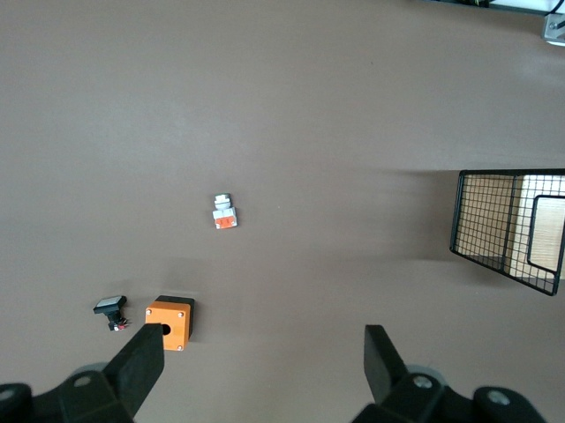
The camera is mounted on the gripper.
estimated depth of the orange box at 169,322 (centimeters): 61.1
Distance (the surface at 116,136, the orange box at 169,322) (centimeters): 35.5
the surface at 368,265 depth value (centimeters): 66.4
